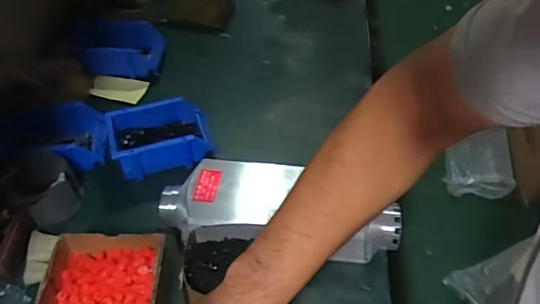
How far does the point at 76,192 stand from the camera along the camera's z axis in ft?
2.733

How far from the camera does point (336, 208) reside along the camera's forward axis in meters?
0.400

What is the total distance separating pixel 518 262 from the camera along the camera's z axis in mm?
1463

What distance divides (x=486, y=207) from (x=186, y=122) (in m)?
1.193

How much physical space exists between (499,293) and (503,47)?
1.326 meters

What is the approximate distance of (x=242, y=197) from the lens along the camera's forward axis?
77.5cm

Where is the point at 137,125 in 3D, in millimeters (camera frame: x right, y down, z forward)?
(-253, -50, 932)

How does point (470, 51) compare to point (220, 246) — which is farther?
point (220, 246)

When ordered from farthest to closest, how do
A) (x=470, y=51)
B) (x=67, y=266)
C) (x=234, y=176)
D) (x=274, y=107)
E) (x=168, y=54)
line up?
(x=168, y=54) > (x=274, y=107) > (x=234, y=176) > (x=67, y=266) > (x=470, y=51)

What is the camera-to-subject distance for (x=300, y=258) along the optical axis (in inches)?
16.13

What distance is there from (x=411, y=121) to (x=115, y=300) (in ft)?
1.600

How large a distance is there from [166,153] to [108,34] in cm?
40.4

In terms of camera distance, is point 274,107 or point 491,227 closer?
point 274,107

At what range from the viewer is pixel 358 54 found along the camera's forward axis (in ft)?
3.960

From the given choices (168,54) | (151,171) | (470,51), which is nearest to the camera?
(470,51)

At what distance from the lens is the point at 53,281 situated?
0.659m

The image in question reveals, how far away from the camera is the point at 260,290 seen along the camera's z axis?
41.5 cm

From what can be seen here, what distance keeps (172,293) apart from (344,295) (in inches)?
9.98

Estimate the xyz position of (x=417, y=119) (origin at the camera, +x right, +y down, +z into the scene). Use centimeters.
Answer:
(11.3, -2.5, 37.4)

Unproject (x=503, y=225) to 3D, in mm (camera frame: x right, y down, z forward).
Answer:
(783, 246, 1634)

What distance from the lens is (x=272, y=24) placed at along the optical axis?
4.070 ft

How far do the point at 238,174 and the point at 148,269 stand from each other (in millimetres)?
213
